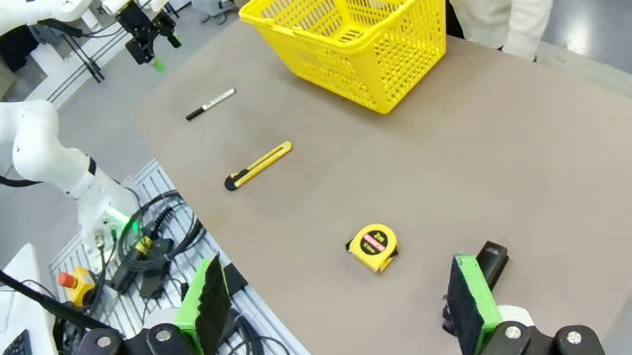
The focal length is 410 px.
Estimate depth: the tape measure located at (373, 245). Tell me briefly.
Approximately 53.4 cm.
How wide does the tape measure located at (373, 245) measure? Tell me briefly.
The tape measure located at (373, 245): about 5.6 cm.
